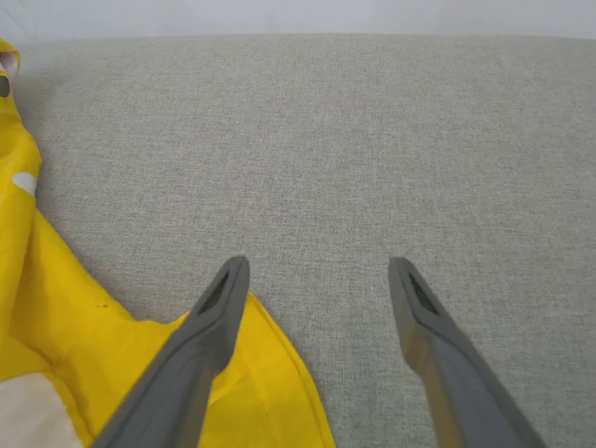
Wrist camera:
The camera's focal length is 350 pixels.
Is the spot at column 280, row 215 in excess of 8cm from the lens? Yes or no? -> Yes.
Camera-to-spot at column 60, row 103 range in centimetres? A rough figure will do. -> 27
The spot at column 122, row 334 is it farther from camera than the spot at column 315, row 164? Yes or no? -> No.
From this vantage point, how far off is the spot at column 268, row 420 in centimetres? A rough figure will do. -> 14
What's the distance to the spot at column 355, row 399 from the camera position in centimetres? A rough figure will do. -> 14
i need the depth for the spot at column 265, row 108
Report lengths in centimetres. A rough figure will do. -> 25
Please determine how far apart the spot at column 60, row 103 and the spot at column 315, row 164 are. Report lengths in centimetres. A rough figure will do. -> 21
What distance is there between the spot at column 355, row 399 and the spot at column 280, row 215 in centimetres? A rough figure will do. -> 10
